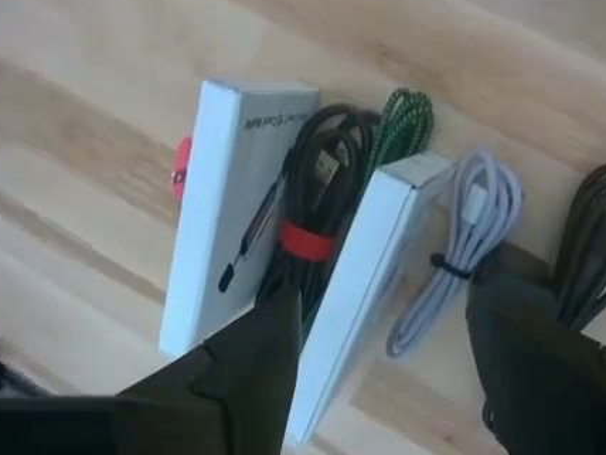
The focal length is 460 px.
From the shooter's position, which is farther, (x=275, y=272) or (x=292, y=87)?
(x=275, y=272)

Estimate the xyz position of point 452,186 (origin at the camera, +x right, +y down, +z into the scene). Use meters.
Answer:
(0.073, -0.020, 0.218)

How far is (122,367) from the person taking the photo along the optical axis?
0.337 metres

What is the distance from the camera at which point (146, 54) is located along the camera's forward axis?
26.4 cm

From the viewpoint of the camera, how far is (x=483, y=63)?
201 mm

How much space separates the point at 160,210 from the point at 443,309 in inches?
6.94

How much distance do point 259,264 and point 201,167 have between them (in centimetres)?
8.2

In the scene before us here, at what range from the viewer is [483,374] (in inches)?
3.78

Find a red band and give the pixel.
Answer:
(306, 243)

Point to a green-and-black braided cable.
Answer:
(405, 115)

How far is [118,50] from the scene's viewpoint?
27.1 cm

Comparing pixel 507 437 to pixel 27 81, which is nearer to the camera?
pixel 507 437

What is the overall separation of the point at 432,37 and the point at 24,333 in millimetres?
354

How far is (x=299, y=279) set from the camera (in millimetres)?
242

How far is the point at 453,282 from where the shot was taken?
216 mm

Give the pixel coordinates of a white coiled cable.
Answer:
[462, 237]

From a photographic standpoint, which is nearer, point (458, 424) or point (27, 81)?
point (458, 424)

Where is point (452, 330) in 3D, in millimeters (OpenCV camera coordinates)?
(80, 55, 239)

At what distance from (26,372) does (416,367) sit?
307 millimetres

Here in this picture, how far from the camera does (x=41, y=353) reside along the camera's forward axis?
0.365 meters
